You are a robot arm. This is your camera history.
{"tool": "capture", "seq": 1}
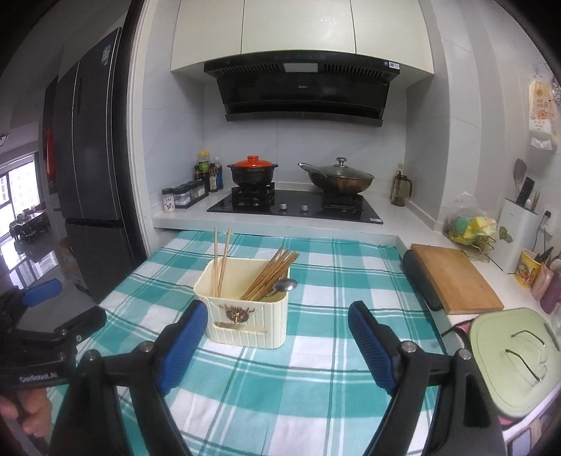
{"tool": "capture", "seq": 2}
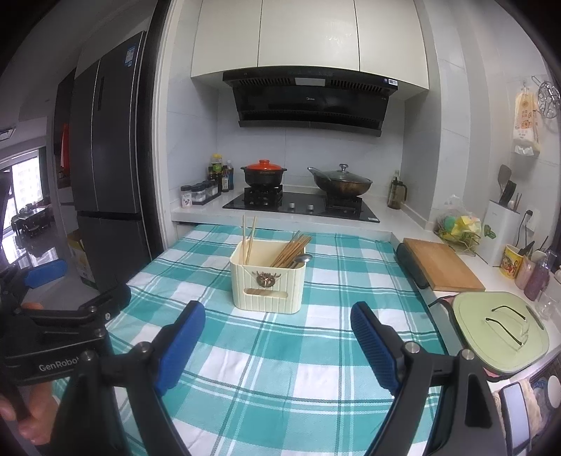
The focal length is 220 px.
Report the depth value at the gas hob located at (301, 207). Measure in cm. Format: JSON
{"answer_cm": 105.4}

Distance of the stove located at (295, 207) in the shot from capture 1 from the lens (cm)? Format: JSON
{"answer_cm": 94.2}

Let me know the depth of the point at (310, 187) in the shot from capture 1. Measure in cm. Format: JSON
{"answer_cm": 124.3}

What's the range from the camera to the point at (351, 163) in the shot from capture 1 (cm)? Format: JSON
{"answer_cm": 115.2}

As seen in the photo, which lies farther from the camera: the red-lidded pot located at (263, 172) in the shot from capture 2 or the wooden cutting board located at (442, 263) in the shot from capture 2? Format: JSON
{"answer": "red-lidded pot"}

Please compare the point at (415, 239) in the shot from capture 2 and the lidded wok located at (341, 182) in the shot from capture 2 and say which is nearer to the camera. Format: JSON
{"answer": "point at (415, 239) in the shot from capture 2"}

